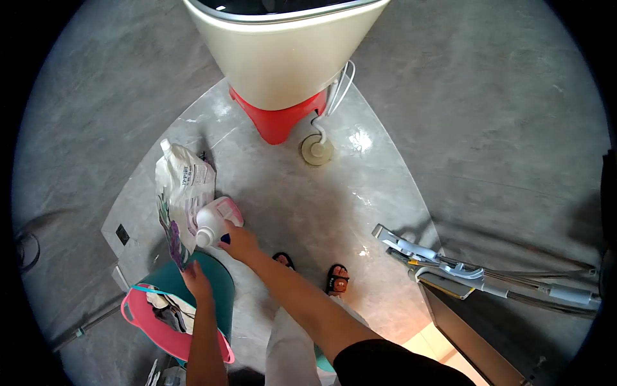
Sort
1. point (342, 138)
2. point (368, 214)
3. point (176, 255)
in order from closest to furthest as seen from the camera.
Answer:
point (176, 255) → point (342, 138) → point (368, 214)

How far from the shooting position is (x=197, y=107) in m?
0.652

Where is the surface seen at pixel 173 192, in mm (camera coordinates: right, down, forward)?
(-368, -19, 419)

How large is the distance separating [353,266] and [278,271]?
63.4cm

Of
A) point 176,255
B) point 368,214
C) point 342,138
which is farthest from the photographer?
point 368,214

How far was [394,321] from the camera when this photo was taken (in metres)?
1.074

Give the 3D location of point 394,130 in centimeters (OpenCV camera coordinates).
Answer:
(33.6, -29.4, 75.8)

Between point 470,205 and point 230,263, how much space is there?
1.063m

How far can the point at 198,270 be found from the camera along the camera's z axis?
15.96 inches

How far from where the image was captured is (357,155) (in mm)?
815

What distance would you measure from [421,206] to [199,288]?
0.987m

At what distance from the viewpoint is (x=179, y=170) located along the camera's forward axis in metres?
0.428

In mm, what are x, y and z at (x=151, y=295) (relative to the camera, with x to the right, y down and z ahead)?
(-617, 360, 485)

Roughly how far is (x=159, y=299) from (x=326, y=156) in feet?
2.837

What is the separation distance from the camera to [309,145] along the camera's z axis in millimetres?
753

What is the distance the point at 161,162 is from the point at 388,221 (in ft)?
2.999

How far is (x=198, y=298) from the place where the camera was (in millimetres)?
356

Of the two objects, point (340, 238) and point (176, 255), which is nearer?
point (176, 255)

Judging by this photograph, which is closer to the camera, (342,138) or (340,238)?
(342,138)

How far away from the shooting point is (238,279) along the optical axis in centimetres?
83.1

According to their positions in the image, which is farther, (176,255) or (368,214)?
(368,214)

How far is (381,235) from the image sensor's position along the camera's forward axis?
85.4 centimetres

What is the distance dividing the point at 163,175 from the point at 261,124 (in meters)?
0.349
